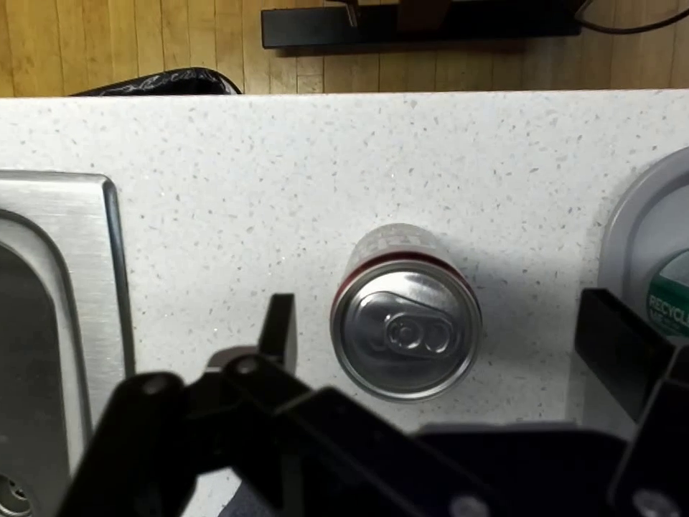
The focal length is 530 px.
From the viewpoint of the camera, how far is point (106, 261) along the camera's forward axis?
0.980 feet

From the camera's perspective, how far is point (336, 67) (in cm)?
110.4

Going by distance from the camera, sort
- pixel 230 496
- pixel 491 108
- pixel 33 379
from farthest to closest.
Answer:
pixel 33 379 → pixel 230 496 → pixel 491 108

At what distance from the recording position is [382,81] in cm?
110.0

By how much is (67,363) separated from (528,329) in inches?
10.73

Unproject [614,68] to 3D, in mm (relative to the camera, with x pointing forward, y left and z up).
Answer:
(1042, -530, 373)

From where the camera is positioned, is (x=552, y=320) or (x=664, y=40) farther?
(x=664, y=40)

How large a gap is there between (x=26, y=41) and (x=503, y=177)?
1286 millimetres

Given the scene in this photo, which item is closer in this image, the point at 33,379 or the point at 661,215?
the point at 661,215

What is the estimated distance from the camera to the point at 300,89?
1123 millimetres

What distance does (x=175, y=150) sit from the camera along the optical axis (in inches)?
11.30

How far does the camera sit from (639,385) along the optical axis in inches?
5.12

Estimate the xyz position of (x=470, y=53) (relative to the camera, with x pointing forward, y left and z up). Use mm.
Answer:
(1066, -254, 414)

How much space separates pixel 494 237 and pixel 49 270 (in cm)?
25.5

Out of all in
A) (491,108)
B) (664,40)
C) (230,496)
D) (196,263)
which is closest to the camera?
(491,108)

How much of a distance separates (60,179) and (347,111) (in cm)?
16.5

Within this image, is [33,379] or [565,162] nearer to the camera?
[565,162]

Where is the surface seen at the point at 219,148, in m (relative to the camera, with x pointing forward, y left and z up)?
(0.285, 0.068, 0.059)

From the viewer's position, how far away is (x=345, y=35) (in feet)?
3.33

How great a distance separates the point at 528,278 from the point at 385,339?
12.6cm

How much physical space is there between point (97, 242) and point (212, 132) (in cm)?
9.2

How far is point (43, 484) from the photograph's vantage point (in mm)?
407

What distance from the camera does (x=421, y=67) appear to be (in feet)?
3.56
